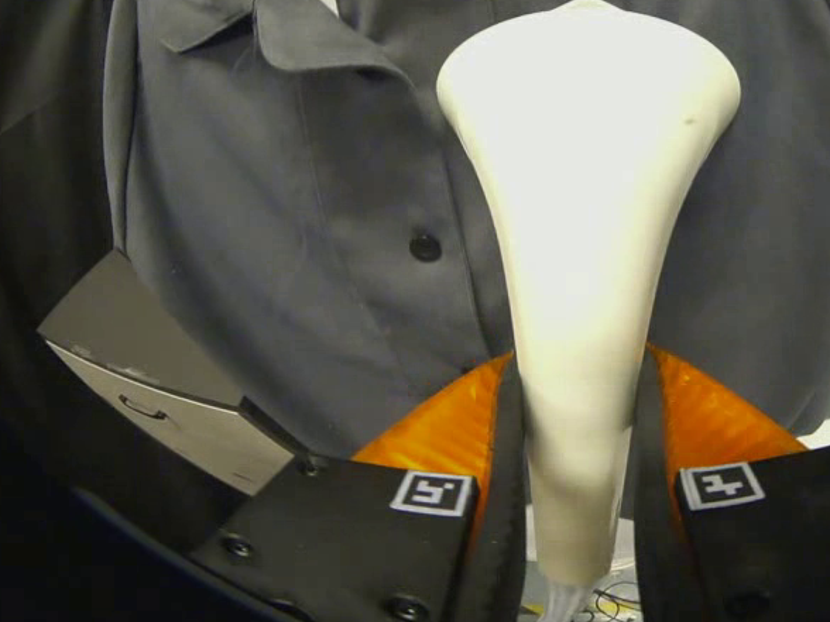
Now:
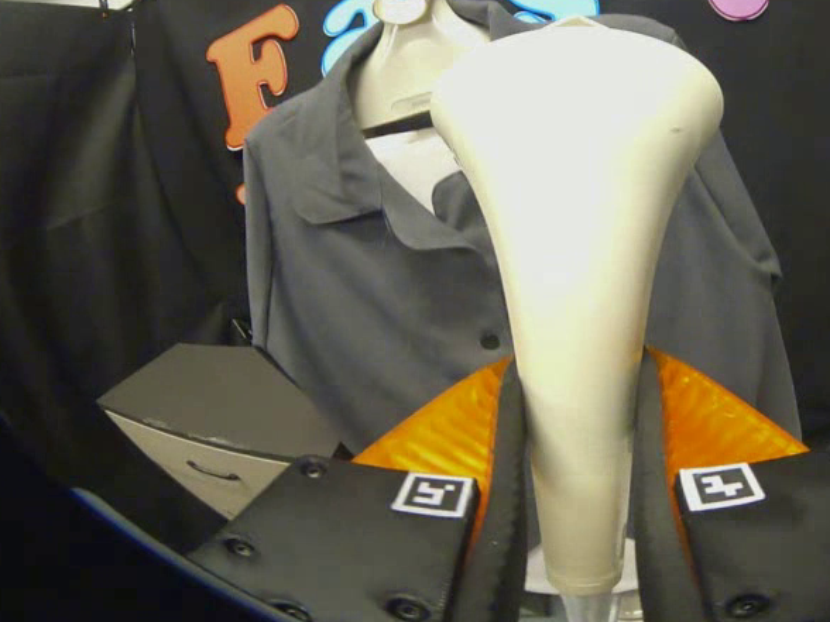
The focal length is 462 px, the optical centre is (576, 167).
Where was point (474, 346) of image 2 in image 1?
[402, 253]
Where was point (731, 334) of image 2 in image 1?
[824, 264]
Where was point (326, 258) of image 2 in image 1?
[194, 105]
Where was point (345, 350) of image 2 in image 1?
[221, 251]
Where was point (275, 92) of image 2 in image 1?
out of view
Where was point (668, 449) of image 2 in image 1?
on the gripper
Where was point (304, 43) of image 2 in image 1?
out of view
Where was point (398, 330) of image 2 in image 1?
[283, 222]
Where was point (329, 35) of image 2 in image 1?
out of view
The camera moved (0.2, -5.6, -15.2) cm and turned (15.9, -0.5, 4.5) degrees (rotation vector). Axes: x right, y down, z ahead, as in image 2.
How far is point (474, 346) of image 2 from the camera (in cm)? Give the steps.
Match in image 1: (402, 253)
Lens distortion: too large to triangulate
Depth ≈ 33.5 cm
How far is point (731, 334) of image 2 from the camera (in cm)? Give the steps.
Match in image 1: (824, 264)
Lens distortion: too large to triangulate
Depth ≈ 31.7 cm
